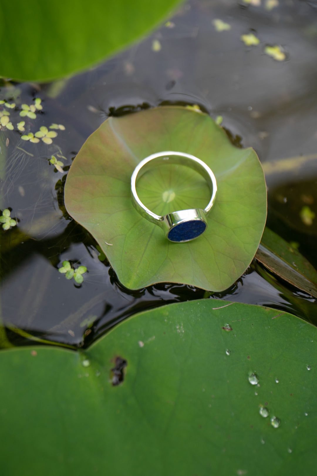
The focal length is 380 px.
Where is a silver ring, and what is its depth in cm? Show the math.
Location: (180, 218)
Endpoints: (160, 152), (189, 241)
Span in the image = √((189 - 160)² + (241 - 152)²) = 94 px
Physical span ≈ 2.3 cm
Depth = focal length × physical span / span in the image = 380 × 2.3 / 94 = 9.3 cm
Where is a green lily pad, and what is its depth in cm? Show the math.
Location: (165, 196)
Endpoints: (77, 155), (258, 242)
Span in the image = √((258 - 77)² + (242 - 155)²) = 201 px
Physical span ≈ 5.2 cm
Depth = focal length × physical span / span in the image = 380 × 5.2 / 201 = 9.8 cm
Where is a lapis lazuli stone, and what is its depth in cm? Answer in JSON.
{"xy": [187, 231], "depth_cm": 9.1}
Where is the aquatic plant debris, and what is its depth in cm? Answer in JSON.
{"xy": [72, 271], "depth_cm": 9.9}
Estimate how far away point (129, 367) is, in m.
0.08
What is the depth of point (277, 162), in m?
0.12
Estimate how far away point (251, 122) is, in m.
0.12
